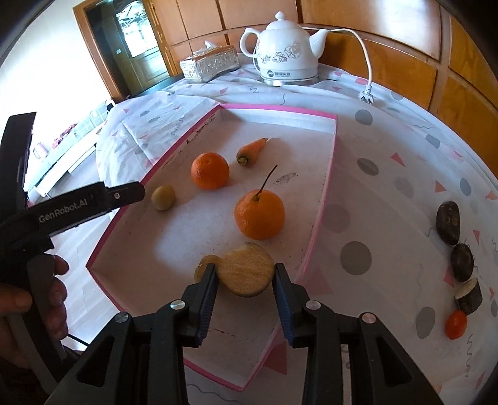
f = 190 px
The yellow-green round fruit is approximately 2.8 centimeters in width.
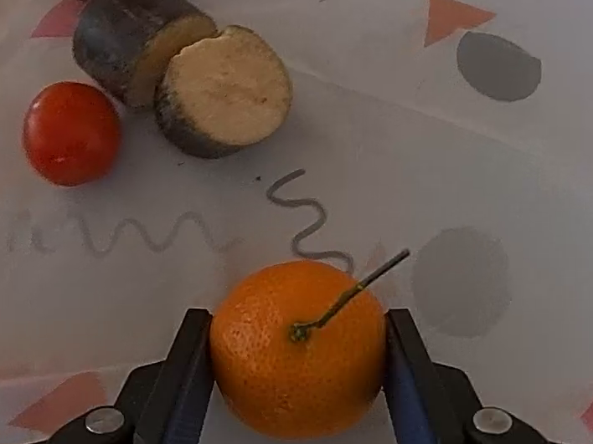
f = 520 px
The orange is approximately 3.8 centimeters in width.
